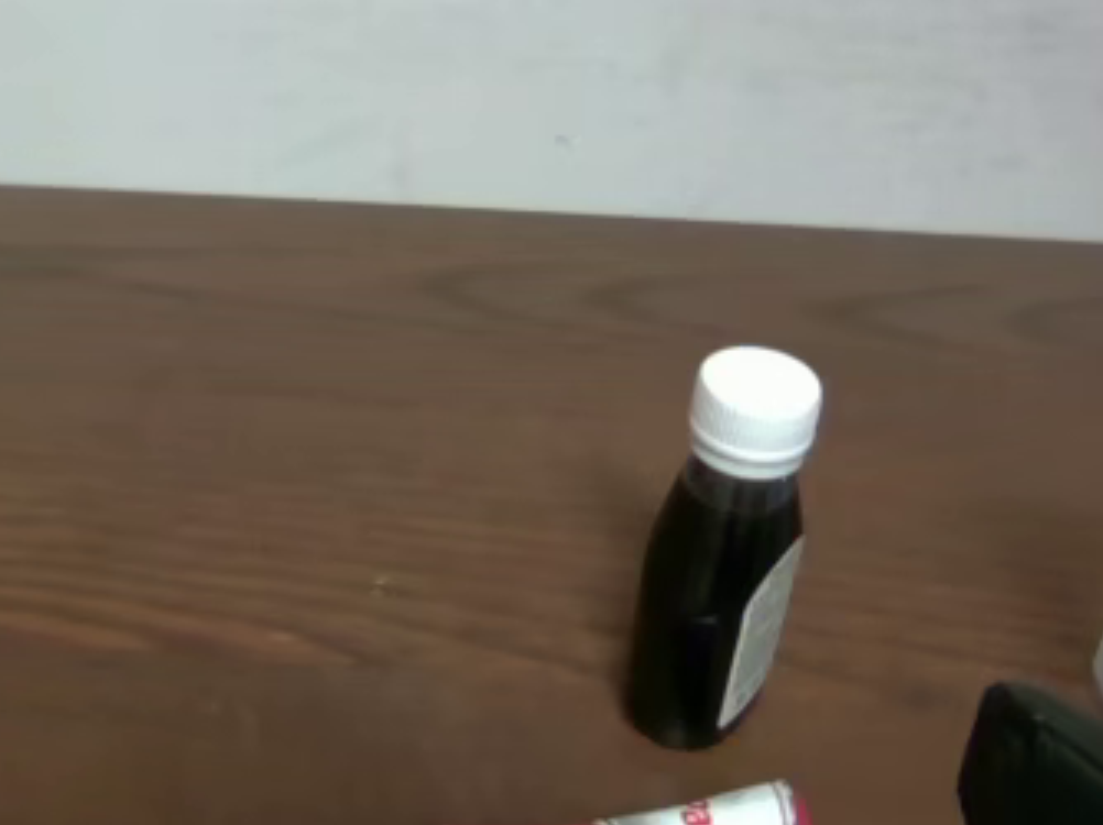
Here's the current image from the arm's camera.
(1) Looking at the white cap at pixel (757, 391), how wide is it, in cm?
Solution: 2.8 centimeters.
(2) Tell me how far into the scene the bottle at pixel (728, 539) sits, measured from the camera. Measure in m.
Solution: 0.267 meters.
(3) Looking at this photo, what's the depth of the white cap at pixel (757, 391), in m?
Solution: 0.256 meters.
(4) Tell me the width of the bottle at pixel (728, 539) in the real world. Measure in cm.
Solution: 3.8 centimeters.
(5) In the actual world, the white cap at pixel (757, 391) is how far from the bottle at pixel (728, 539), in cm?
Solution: 3.9 centimeters.
